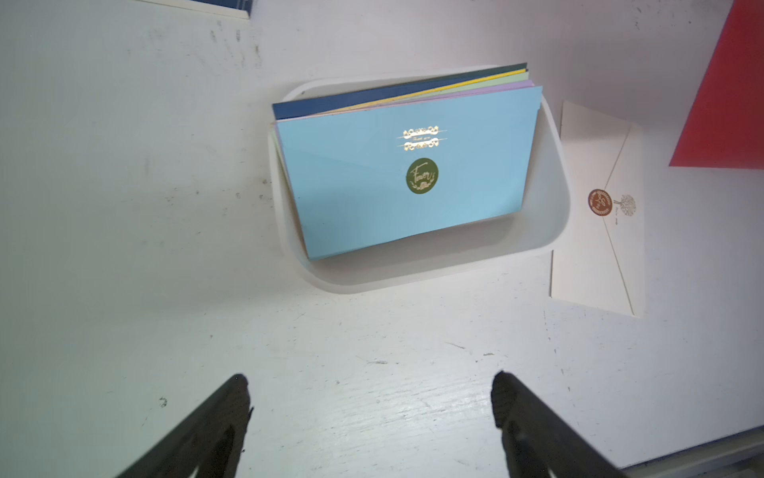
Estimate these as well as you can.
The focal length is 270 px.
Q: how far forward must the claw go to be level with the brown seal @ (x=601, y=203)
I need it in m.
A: 0.224 metres in the pointing direction.
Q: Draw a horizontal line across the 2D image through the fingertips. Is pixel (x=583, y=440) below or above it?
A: In the 2D image, pixel (x=583, y=440) is below the fingertips.
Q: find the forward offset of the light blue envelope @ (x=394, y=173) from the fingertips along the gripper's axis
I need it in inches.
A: 6.2 inches ahead.
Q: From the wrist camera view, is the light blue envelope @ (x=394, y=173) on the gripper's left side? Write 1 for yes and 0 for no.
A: 0
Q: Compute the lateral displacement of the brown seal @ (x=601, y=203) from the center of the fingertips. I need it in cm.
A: 25.3 centimetres to the right.
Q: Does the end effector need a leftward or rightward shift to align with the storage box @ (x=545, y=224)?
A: Going by the photo, right.
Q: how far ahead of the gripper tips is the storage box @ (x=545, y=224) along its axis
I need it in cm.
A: Around 15.8 centimetres forward.
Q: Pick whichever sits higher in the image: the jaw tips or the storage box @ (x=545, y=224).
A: In the image, the storage box @ (x=545, y=224) appears higher than the jaw tips.
